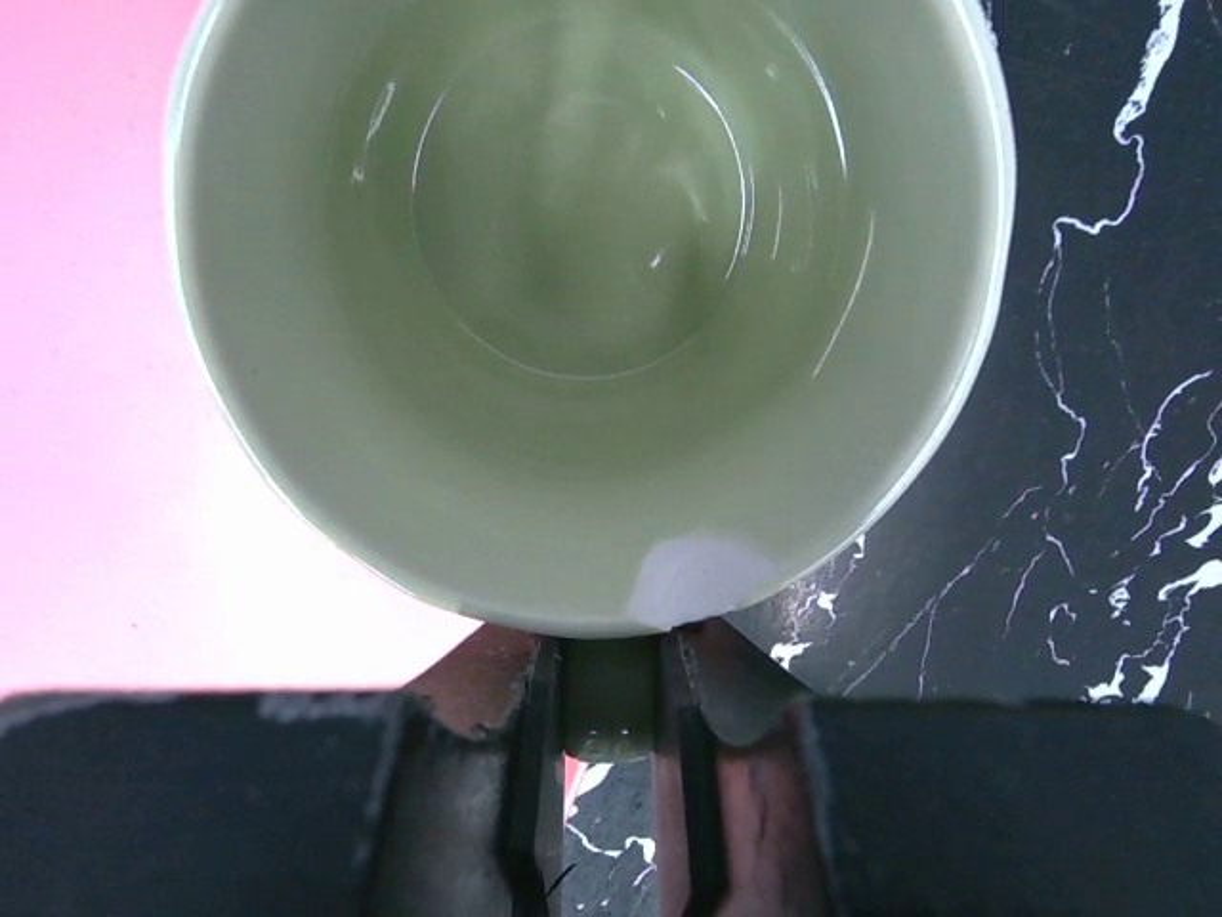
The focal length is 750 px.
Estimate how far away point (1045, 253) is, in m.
0.176
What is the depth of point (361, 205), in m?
0.117
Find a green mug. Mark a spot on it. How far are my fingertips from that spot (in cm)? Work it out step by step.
Where the fingertips would meet: at (609, 564), depth ≈ 14.9 cm
Green mug: at (592, 306), depth ≈ 15.8 cm
Ahead = object depth - fingertip depth = 15.8 - 14.9 = 0.9 cm
Right of the fingertips ≈ -0.4 cm
Down from the fingertips ≈ -5.3 cm
Total distance = sqrt(ahead^2 + right^2 + down^2) = sqrt(0.9^2 + (-0.4)^2 + (-5.3)^2) = 5.4 cm
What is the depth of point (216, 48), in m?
0.071
